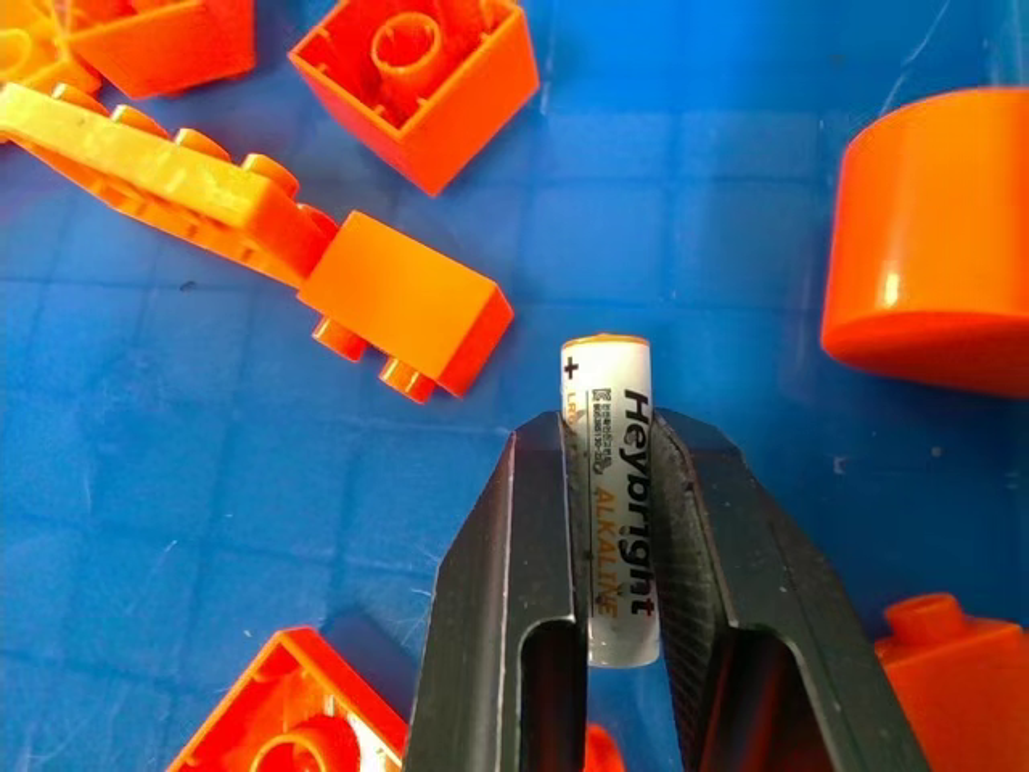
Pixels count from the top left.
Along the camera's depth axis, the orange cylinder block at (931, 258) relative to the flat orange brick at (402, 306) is closer.
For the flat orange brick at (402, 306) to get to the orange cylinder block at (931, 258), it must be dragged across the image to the right.
